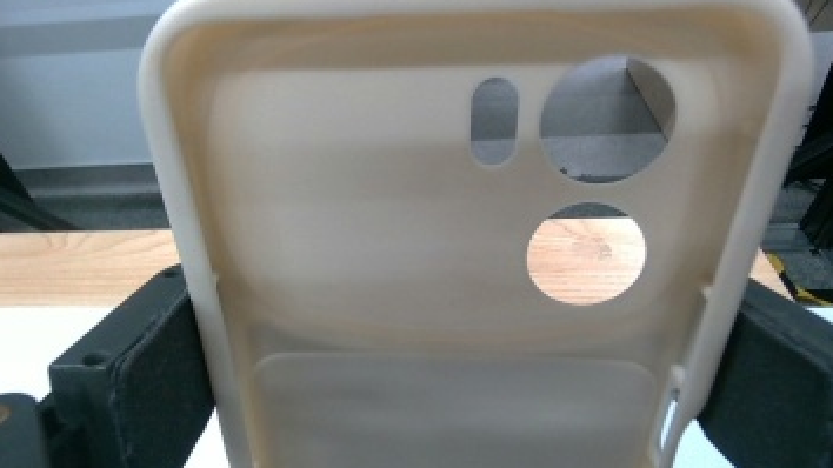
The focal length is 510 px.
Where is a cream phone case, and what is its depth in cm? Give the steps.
Location: (464, 276)
Edge pixels: (180, 249), (756, 249)
Size in the image = 756 - 180 = 576 px
True size: about 7.7 cm
Distance = focal length * true size / size in the image = 510 * 7.7 / 576 = 6.8 cm
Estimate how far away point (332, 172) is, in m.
0.069
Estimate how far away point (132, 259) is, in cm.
37.8
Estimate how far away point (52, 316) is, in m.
0.318
